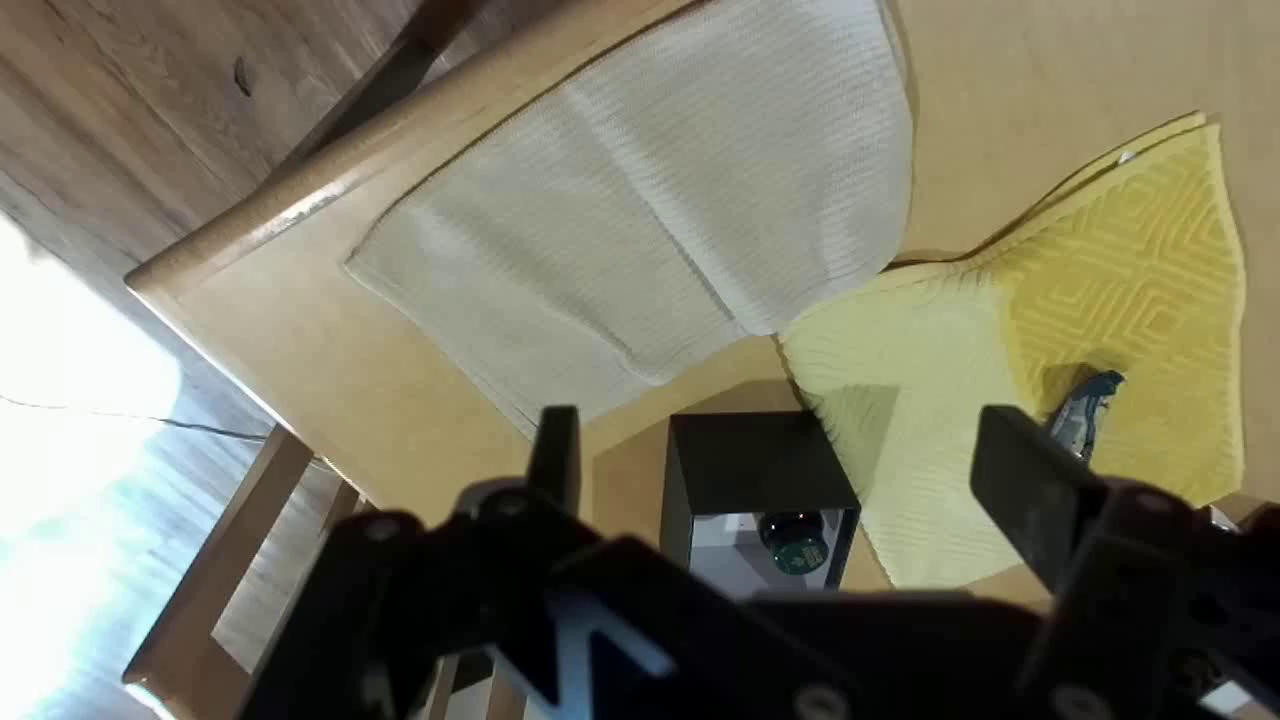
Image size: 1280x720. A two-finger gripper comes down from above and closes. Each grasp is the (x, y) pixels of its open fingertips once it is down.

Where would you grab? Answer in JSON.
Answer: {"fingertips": [[1025, 420], [1132, 380]]}

